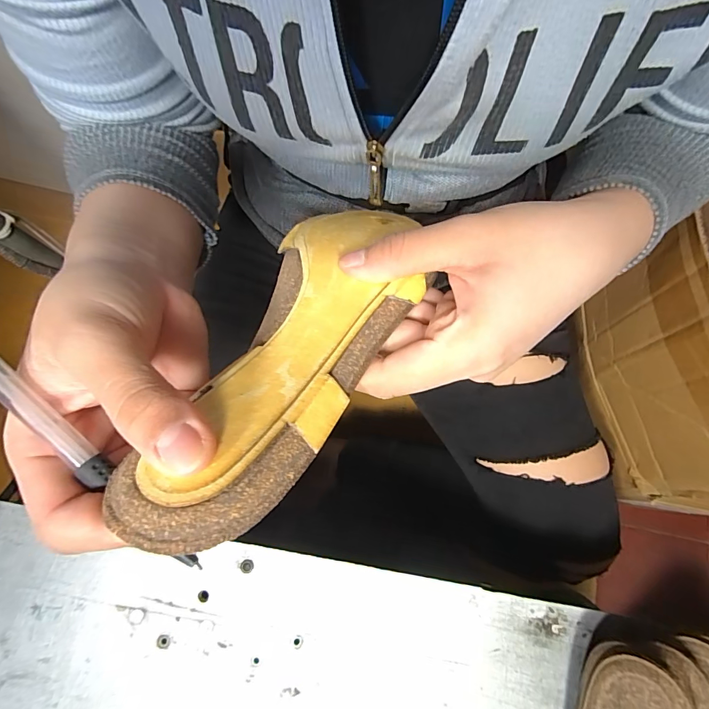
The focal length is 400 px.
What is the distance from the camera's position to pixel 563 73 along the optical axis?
17.3cm

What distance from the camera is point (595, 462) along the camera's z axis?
413 millimetres

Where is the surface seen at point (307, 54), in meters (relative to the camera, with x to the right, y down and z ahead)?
(-0.019, -0.124, 0.174)

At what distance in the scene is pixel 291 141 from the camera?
22.2 cm

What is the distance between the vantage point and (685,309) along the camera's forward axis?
34.5cm

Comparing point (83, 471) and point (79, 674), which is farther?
point (79, 674)

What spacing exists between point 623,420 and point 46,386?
53.8 cm

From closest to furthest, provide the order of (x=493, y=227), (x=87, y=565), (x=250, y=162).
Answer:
1. (x=493, y=227)
2. (x=87, y=565)
3. (x=250, y=162)

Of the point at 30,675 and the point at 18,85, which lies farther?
the point at 18,85

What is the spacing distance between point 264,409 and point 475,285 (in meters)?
0.10

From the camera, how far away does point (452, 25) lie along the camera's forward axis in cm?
14.3

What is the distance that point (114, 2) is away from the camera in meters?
0.21

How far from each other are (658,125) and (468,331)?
0.678 ft

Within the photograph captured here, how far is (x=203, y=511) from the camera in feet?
0.39

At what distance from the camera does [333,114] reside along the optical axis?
0.20 metres

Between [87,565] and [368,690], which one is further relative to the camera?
[87,565]

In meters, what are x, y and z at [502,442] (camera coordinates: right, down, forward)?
(0.161, 0.095, 0.424)

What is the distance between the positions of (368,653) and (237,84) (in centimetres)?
38.8

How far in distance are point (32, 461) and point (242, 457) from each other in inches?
2.80

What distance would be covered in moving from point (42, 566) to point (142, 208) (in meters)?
0.31

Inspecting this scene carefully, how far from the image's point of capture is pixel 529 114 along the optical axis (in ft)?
0.62

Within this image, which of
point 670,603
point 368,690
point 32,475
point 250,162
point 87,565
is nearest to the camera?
point 32,475

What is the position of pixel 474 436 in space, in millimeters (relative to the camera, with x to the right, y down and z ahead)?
(135, 92, 440)
